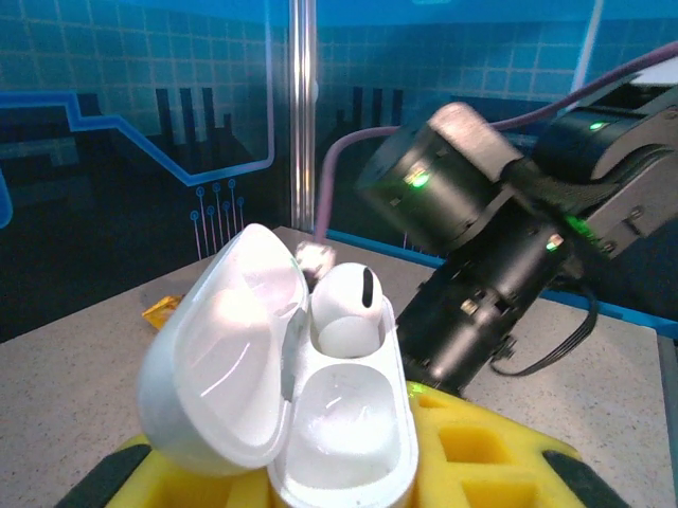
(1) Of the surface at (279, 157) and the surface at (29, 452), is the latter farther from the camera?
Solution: no
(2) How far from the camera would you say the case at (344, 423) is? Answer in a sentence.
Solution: Its depth is about 6.6 cm.
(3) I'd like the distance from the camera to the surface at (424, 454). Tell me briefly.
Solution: Close to 6.1 cm.
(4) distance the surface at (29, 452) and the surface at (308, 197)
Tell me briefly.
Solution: Around 67.5 cm.
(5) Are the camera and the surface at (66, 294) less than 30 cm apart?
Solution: no
